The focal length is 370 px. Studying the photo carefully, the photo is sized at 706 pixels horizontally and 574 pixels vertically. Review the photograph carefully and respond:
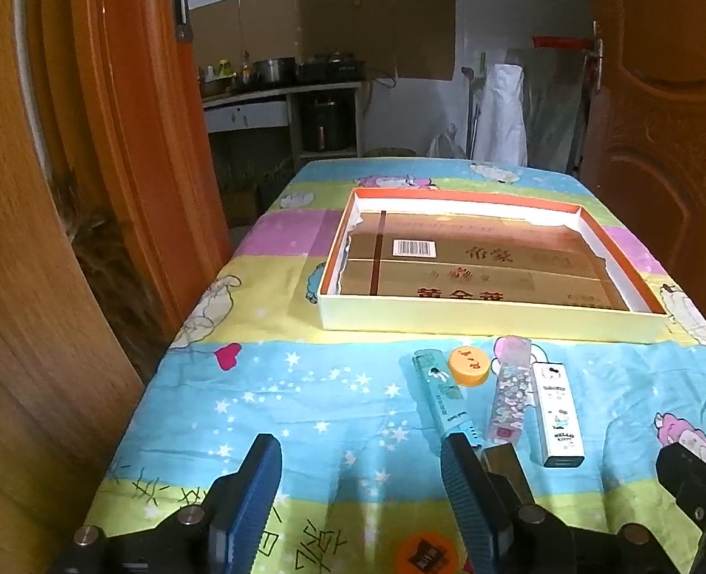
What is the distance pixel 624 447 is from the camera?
0.585ft

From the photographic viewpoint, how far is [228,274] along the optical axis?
364mm

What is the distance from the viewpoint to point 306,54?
6.252 ft

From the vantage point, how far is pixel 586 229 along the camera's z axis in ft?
1.311

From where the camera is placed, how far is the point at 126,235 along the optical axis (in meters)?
0.264

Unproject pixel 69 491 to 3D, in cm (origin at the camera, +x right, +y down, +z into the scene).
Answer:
(-18.5, 12.0, 15.9)

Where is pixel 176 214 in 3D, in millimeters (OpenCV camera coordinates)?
(-160, -71, 310)

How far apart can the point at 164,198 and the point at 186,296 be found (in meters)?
0.095

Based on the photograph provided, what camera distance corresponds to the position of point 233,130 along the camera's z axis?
1.819 metres

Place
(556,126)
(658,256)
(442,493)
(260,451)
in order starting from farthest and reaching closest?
(556,126) → (658,256) → (442,493) → (260,451)

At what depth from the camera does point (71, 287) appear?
192 mm

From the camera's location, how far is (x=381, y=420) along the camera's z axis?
0.720 feet

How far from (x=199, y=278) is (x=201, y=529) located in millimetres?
317

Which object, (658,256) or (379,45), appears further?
(379,45)

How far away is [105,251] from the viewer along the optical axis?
251 mm

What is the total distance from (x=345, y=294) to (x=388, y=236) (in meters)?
0.100

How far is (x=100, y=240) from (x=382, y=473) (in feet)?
0.893

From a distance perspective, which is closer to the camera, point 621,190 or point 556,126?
point 621,190

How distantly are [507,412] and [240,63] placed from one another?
95.29 inches

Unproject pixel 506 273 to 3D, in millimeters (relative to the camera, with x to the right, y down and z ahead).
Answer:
(145, -17, 335)

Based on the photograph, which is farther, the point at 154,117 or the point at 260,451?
the point at 154,117

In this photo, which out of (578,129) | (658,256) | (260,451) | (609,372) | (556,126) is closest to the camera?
(260,451)

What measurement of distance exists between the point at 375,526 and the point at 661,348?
0.289m
